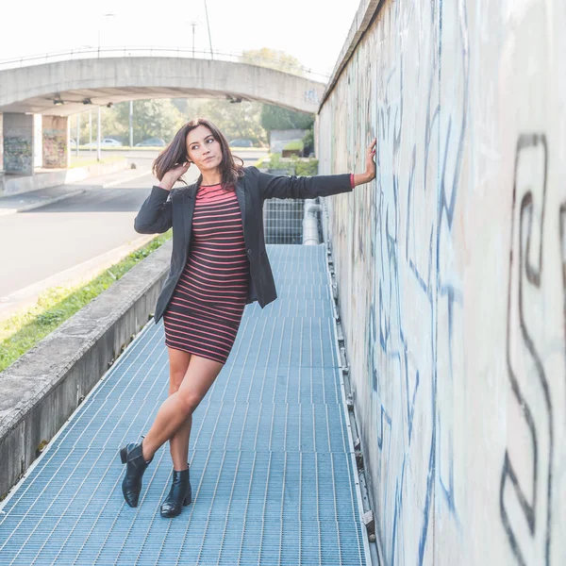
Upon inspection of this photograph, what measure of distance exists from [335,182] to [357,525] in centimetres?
163

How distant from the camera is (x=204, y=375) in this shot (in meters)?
4.26

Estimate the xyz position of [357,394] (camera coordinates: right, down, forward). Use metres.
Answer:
(0.45, 0.68, 5.47)

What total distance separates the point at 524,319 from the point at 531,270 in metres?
0.09

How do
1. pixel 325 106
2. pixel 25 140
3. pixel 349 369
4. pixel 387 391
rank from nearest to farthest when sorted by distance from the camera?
pixel 387 391, pixel 349 369, pixel 325 106, pixel 25 140

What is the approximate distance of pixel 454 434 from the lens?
2143 millimetres

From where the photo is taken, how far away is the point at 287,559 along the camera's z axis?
3854 mm

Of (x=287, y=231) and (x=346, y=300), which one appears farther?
(x=287, y=231)

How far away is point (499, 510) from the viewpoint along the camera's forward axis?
64.9 inches

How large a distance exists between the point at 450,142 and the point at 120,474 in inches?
124

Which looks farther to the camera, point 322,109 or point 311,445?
point 322,109

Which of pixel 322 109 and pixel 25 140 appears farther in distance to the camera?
pixel 25 140

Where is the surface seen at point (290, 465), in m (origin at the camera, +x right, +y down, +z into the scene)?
(0.04, 1.01, 4.95)

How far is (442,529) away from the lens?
230cm

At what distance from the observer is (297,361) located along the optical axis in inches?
283

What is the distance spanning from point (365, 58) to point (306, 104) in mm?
31555

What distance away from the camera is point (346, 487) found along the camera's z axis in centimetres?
464

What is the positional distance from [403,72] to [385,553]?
1907 mm

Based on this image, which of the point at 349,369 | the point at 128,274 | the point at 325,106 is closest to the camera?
the point at 349,369

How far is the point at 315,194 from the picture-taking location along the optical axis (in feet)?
14.2

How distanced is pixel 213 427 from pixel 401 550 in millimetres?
2586

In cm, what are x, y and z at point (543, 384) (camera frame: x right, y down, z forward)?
(39, 15, 134)

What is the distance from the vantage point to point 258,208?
430cm
